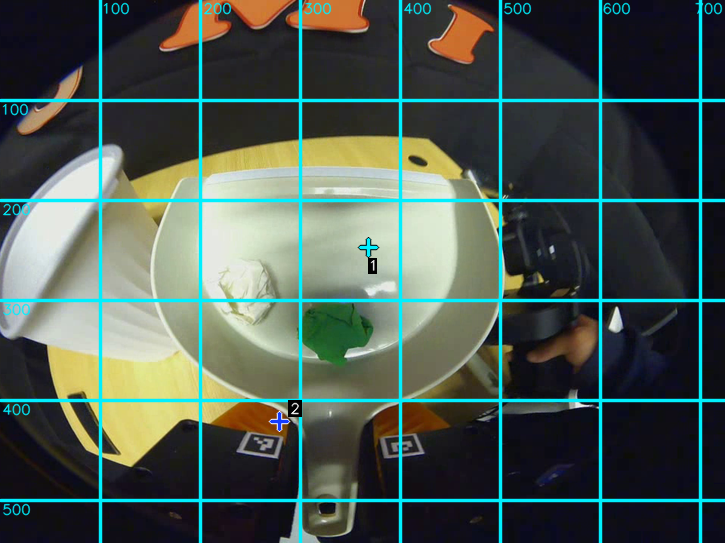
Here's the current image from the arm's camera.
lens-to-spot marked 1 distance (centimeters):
15.6
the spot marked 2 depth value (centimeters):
7.8
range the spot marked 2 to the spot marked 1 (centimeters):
12.5
